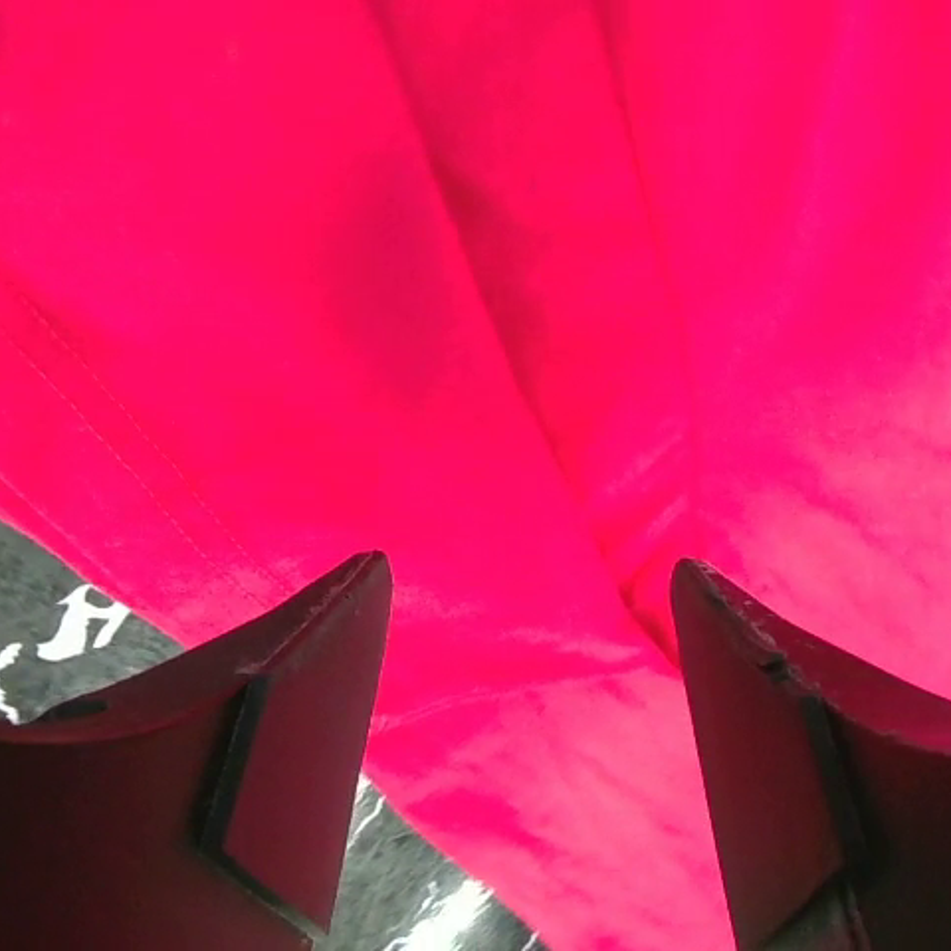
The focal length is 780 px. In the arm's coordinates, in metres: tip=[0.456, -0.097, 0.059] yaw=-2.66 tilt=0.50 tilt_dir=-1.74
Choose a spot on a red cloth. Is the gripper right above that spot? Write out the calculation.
Red cloth: at (543, 302)
Where the gripper would land: (474, 481)
Offset right in the picture: about 0.017 m
Offset up in the picture: about 0.042 m
Picture right, in the arm's axes = (cos(yaw), sin(yaw)) = (cos(-2.66), sin(-2.66)) = (-0.886, -0.463)
Picture up, in the arm's axes = (-sin(yaw), cos(yaw)) = (0.463, -0.886)
Move = offset right * picture right + offset up * picture up = 0.017 * (-0.886, -0.463) + 0.042 * (0.463, -0.886) = (0.004, -0.045) m
Goal = tip + move = (0.456, -0.097) + (0.004, -0.045) = (0.460, -0.142) m
Length of the move = sqrt(0.004^2 + (-0.045)^2) = 0.045 m
Lined up (within 0.02 m)? 0.045 >= 0.02, so no
